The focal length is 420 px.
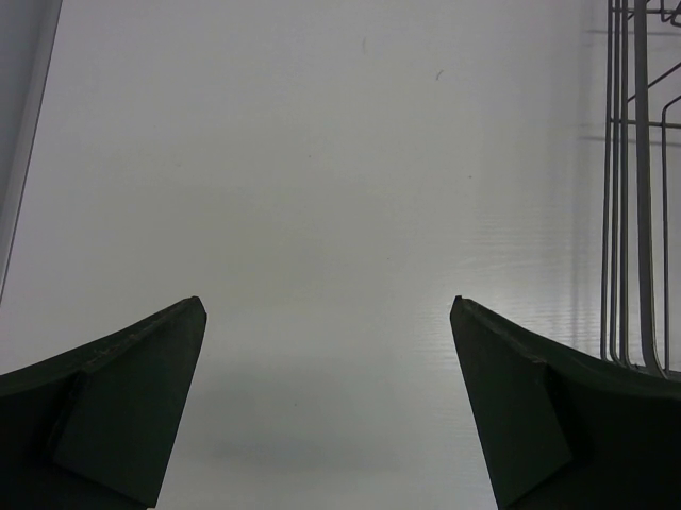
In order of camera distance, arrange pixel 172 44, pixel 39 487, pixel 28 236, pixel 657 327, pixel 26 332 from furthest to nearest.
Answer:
pixel 172 44, pixel 28 236, pixel 26 332, pixel 657 327, pixel 39 487

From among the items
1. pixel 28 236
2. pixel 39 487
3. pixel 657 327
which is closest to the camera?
pixel 39 487

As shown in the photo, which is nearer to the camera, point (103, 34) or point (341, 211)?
point (341, 211)

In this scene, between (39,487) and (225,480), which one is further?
(225,480)

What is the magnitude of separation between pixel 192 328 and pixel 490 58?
0.373 m

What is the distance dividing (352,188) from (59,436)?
31.3cm

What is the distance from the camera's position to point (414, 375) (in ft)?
1.057

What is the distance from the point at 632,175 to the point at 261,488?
1.270 ft

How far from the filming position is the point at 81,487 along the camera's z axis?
0.263ft

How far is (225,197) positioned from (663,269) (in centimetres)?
36.8

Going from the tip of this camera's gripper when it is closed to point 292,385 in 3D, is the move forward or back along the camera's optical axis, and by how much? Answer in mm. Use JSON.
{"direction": "forward", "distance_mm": 182}

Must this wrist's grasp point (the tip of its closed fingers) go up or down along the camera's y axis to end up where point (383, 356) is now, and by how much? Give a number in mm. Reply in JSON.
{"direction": "down", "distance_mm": 61}

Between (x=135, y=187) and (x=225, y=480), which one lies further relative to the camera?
(x=135, y=187)

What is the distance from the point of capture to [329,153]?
379mm

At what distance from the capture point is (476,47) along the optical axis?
0.391 metres

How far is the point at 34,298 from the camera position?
1.238 feet

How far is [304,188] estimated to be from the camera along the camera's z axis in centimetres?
37.3

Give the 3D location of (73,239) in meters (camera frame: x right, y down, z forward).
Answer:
(-0.254, -0.015, 0.388)

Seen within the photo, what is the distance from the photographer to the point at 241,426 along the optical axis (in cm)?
32.7

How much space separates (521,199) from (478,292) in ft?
0.292

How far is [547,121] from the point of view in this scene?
1.192 ft

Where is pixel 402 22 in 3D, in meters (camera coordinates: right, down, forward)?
(0.057, -0.229, 0.407)

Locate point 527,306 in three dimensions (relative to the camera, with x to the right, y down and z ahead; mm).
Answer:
(143, 40, 326)

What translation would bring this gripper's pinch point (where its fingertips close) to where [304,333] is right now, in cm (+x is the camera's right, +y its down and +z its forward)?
(-2.6, 4.5, 19.1)

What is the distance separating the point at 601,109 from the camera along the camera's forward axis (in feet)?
1.182

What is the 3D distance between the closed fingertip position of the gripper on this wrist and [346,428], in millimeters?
204

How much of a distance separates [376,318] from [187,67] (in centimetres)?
31.8
